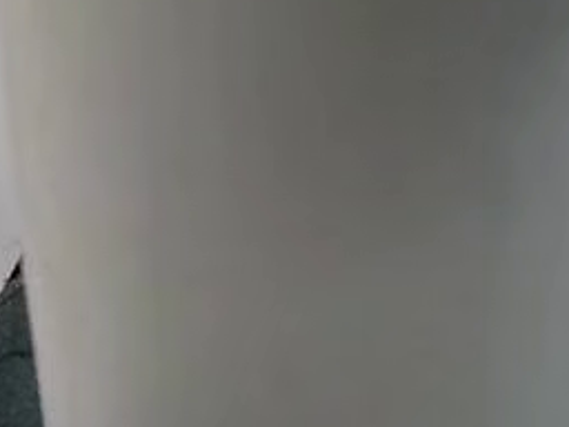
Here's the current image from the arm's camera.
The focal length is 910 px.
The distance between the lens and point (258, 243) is 4.8 centimetres.
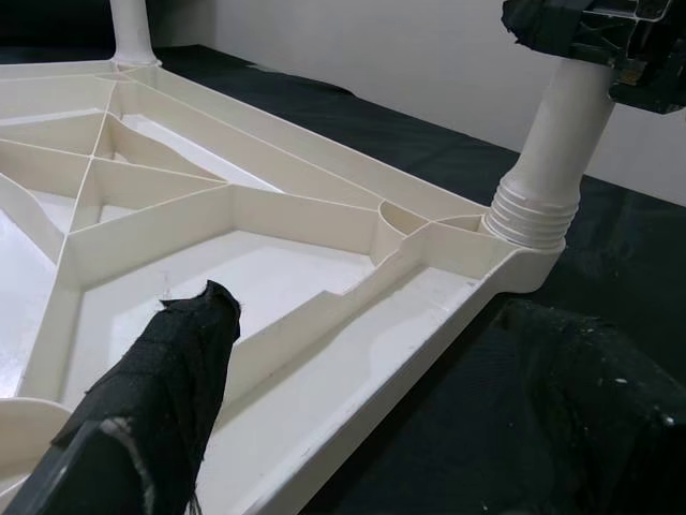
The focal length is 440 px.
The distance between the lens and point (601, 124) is 24.3 centimetres.
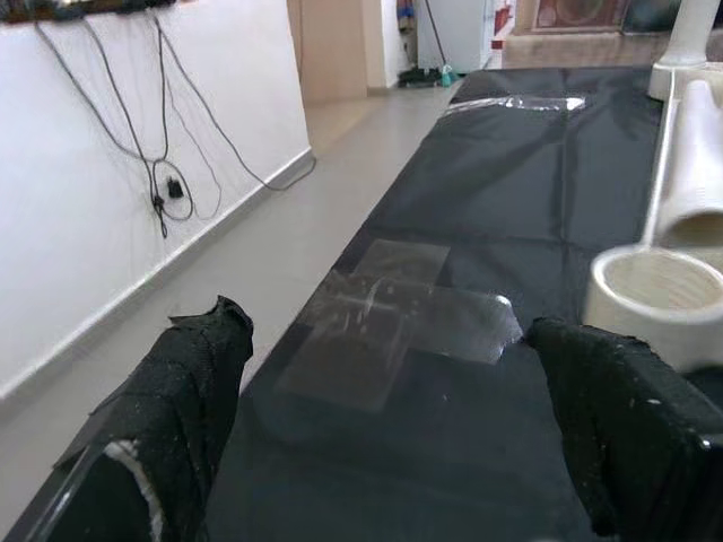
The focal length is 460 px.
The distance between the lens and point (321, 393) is 22.8 centimetres.
